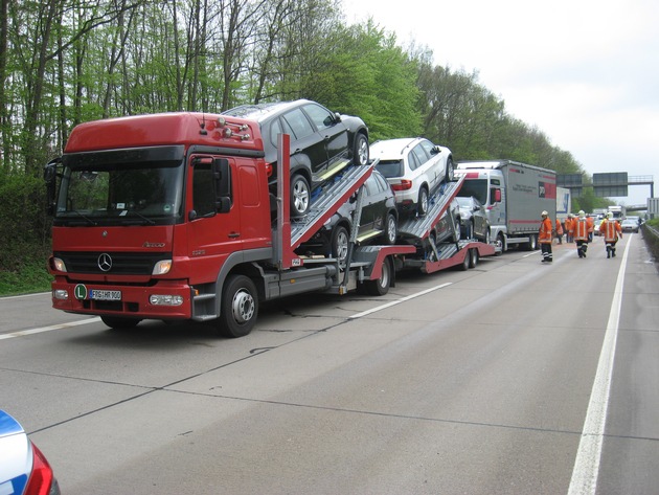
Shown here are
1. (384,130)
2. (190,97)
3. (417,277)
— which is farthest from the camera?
(384,130)

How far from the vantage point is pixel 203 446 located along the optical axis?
429cm

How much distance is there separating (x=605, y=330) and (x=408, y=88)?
2959 cm

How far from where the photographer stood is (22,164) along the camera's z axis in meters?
17.7

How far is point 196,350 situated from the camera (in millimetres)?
7531

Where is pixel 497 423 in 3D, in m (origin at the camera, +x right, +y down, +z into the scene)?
(1.33, 1.40, 4.77)

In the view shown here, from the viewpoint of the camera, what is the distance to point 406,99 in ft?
118

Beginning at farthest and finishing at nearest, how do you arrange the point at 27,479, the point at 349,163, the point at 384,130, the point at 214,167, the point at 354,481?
the point at 384,130 > the point at 349,163 > the point at 214,167 > the point at 354,481 > the point at 27,479

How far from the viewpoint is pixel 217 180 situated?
24.2 ft

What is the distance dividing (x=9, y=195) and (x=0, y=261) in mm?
2276

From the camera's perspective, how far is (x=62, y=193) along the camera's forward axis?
7719 millimetres

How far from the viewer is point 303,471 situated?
12.6 feet

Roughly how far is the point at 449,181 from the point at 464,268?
3050 millimetres

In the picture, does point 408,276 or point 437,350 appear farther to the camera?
point 408,276

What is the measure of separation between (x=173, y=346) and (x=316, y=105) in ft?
16.9

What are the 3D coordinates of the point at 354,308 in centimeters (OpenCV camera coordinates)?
(46, 112, 1111)

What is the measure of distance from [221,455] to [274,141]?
5866mm

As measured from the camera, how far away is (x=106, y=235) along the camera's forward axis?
7.29 meters

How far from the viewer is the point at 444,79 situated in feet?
167

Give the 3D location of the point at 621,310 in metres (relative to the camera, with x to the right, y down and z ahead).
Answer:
(5.25, 1.13, 10.76)

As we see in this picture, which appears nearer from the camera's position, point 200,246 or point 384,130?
point 200,246

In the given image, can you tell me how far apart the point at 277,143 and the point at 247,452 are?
5.62 m

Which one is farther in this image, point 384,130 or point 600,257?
point 384,130
